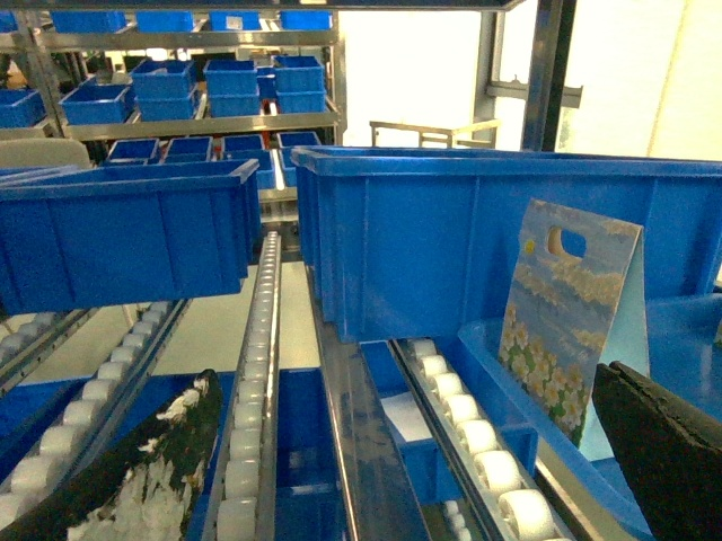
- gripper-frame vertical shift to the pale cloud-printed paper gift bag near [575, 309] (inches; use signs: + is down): +3.7
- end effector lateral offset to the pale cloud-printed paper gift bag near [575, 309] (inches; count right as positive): +4.9
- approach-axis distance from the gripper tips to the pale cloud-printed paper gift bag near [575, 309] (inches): 6.5
